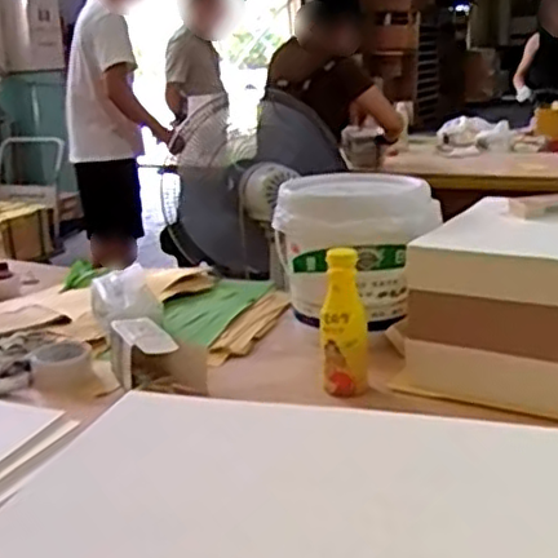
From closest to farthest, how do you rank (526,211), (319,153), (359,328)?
(359,328) < (526,211) < (319,153)

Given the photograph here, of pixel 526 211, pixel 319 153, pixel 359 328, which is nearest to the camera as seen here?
pixel 359 328

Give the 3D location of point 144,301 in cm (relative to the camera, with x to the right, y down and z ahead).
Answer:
(-21.8, 3.6, 127.8)

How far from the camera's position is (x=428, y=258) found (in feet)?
3.544

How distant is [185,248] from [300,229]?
96.1 cm

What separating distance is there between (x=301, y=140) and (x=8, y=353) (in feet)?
3.111

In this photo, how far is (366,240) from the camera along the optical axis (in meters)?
1.216

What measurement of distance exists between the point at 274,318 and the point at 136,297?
0.258 metres

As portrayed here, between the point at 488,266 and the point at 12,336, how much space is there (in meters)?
0.762

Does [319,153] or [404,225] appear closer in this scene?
[404,225]

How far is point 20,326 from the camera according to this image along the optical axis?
4.422 ft

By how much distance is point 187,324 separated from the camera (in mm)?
1385

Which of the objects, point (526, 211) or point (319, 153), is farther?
point (319, 153)

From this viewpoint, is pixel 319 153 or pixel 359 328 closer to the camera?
pixel 359 328

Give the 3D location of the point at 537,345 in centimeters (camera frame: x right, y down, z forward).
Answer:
(33.4, 8.5, 103.1)

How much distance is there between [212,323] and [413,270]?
42.0 cm

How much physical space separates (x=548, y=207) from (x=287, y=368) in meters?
0.470

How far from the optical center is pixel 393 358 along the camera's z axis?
1.240 meters

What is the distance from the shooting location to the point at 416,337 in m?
1.132

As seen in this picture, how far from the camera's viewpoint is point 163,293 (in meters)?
1.475

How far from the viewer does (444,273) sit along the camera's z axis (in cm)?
107.1

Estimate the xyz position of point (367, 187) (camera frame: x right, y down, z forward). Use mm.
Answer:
(141, -146, 1265)

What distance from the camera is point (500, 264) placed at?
1.025 m
